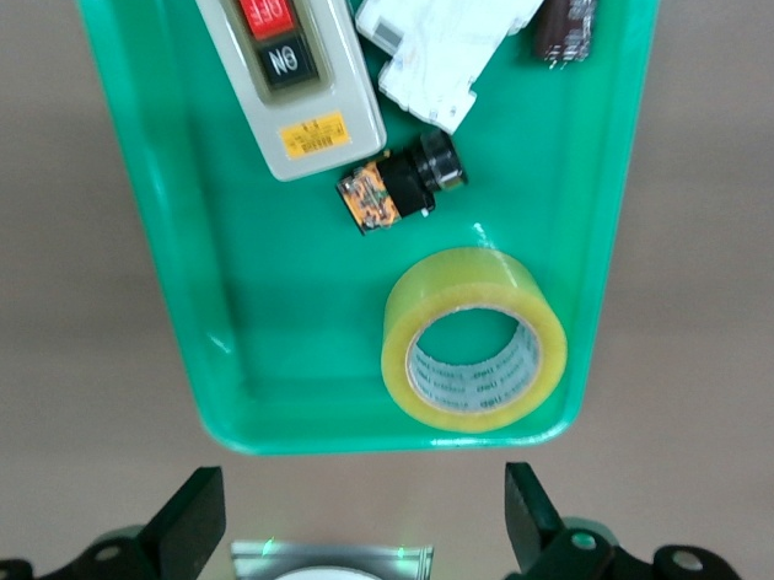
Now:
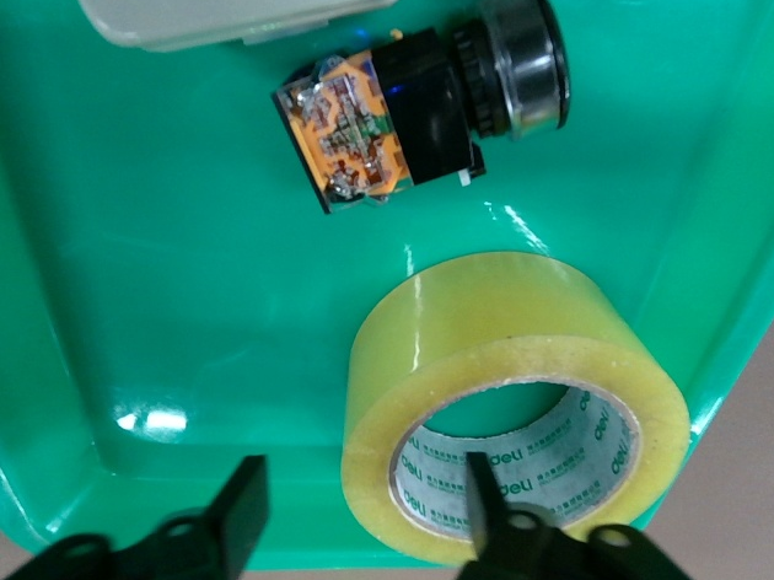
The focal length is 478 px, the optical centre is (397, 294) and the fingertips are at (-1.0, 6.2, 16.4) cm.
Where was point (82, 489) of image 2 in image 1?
[240, 407]
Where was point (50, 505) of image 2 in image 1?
[227, 412]
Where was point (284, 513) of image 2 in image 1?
[354, 418]
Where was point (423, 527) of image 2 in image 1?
[430, 404]
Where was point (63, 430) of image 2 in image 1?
[229, 368]
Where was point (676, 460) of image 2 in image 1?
[563, 350]
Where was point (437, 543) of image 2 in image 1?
[440, 415]
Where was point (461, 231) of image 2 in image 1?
[435, 239]
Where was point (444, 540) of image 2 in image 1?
[444, 412]
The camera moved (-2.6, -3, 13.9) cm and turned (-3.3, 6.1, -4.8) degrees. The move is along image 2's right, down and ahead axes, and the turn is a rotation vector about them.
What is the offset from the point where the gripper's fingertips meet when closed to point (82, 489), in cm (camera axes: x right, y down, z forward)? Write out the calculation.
Same point in image 1: (240, 407)
Lens distortion: small
Corrected for the turn = (240, 407) rotated by (3.3, -6.1, 4.8) degrees = (175, 366)
Shift in y = 366 - 489 = -123 px
Pixels from centre = 366 - 294 = 72 px
Depth = (focal length × move down - pixels from centre × move ahead) / shift = (478 × (-3) - 72 × 13.9) / (-123) = (-1434 - 1000.8) / (-123) = -2434.8 / (-123) = 19.8 cm
Right of the camera ≈ -13.2 cm
Down from the camera ≈ 8.2 cm
Offset = (right, down, depth) - fingertips = (-13.2, 8.2, 19.8) - (-1.0, 6.2, 16.4) = (-12.2, 2.0, 3.4) cm
Between the fingers? no
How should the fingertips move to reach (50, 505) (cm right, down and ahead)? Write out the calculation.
Same point in image 1: (227, 412)
Lens distortion: small
Corrected for the turn = (227, 412) rotated by (3.3, -6.1, 4.8) degrees = (161, 371)
Shift in y = 371 - 505 = -134 px
Pixels from centre = 371 - 294 = 77 px
Depth = (focal length × move down - pixels from centre × move ahead) / shift = (478 × (-3) - 77 × 13.9) / (-134) = (-1434 - 1070.3) / (-134) = -2504.3 / (-134) = 18.7 cm
Right of the camera ≈ -13.7 cm
Down from the camera ≈ 8.4 cm
Offset = (right, down, depth) - fingertips = (-13.7, 8.4, 18.7) - (-1.0, 6.2, 16.4) = (-12.7, 2.2, 2.3) cm
Between the fingers? no
